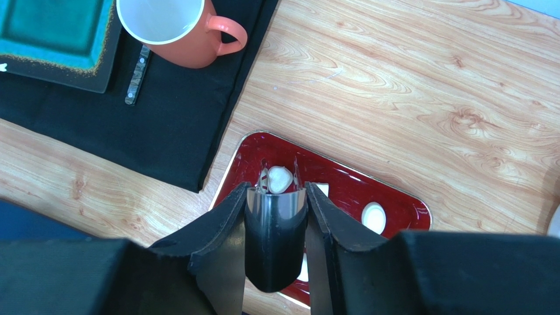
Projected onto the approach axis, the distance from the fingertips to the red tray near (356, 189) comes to 10.2 centimetres.
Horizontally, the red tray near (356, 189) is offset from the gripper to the right.
